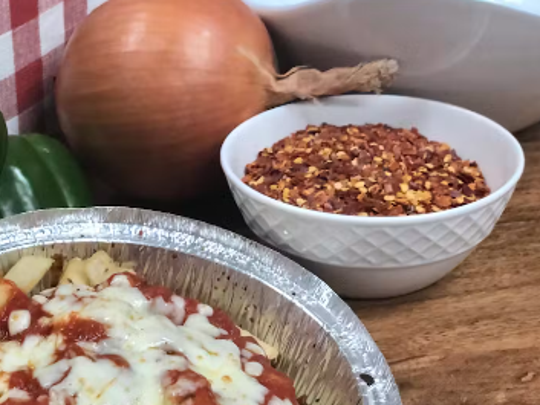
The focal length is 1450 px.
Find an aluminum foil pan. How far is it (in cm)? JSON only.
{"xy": [188, 272], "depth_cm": 52.5}
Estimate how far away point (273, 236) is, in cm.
55.4
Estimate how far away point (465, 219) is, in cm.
53.7
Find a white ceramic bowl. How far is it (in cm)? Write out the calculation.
Location: (377, 239)
Edge pixels: (236, 196), (511, 193)
Apparent span = √((511 - 236)² + (196 - 193)²) = 275 px
True span ≈ 10.4 cm
Distance from the camera = focal length × true span / apparent span = 1450 × 10.4 / 275 = 54.8 cm
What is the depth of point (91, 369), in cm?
45.1
